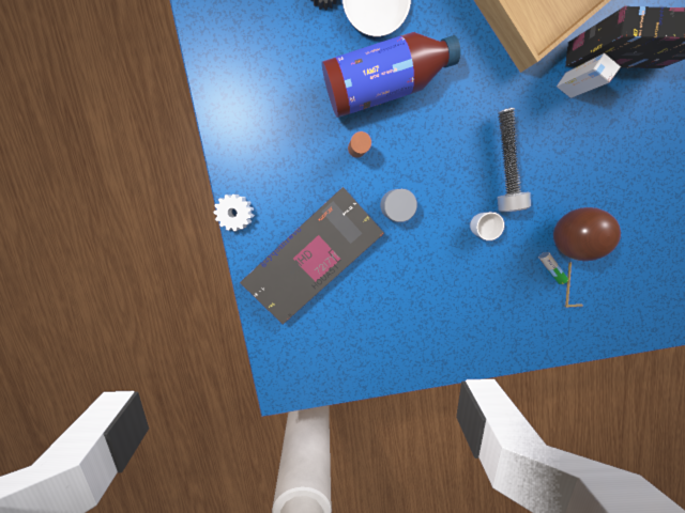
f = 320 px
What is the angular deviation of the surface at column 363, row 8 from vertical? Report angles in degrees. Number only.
90
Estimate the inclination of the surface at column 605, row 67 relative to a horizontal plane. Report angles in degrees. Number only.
0
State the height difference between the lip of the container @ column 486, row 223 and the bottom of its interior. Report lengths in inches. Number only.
0.8
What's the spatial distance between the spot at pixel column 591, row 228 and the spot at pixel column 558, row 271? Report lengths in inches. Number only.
3.2
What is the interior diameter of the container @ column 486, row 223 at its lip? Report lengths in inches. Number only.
1.3
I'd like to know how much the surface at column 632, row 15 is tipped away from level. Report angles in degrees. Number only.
0
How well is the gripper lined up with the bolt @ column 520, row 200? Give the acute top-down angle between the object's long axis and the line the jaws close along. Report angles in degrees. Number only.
80
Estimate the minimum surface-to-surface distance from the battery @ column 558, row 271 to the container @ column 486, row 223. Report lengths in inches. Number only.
3.1
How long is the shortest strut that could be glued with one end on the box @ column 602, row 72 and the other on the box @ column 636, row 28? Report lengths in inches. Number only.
0.3
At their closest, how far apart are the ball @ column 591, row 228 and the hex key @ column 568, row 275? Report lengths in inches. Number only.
0.8
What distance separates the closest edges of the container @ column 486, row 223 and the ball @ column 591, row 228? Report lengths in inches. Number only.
2.8
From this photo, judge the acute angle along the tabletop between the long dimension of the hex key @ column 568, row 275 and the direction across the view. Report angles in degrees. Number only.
87
